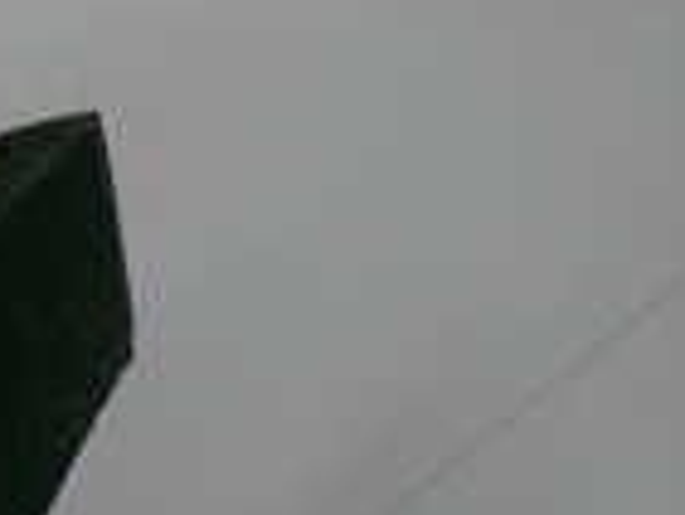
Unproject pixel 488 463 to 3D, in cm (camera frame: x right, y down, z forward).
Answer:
(3.4, 4.8, 24.3)

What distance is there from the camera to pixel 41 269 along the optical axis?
8.7 centimetres

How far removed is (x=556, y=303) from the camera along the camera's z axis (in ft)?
0.905

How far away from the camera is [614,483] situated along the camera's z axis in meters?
0.238

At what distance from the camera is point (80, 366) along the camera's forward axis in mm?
93

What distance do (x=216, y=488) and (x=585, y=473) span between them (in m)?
0.084

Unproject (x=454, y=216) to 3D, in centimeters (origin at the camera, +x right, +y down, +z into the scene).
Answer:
(3.2, -1.2, 29.7)

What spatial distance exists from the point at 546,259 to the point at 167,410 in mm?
108

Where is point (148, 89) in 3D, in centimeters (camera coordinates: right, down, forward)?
(-5.8, -5.1, 33.1)

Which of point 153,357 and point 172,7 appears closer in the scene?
point 153,357

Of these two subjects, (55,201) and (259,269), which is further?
(259,269)

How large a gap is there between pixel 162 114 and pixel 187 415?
0.107m

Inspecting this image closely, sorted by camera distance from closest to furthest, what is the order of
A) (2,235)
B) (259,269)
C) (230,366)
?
(2,235) < (230,366) < (259,269)

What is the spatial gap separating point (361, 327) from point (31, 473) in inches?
7.40

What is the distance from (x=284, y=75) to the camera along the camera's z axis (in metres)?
0.337

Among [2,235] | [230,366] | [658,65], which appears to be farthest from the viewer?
[658,65]

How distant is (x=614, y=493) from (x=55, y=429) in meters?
0.176

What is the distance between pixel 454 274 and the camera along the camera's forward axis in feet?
0.929

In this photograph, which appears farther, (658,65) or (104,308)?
(658,65)

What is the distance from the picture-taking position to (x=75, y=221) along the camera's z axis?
0.093m

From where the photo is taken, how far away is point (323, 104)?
1.077 ft

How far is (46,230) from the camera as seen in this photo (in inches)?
3.49

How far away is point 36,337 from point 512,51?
28.6 cm
